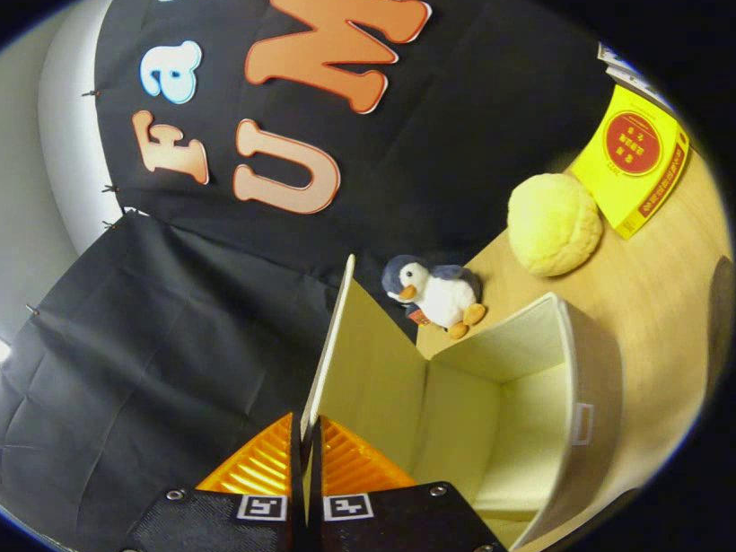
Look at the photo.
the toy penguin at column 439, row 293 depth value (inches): 22
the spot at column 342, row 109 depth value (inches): 21
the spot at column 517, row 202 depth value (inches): 16
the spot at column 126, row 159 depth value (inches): 29
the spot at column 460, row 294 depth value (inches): 21
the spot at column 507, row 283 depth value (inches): 21
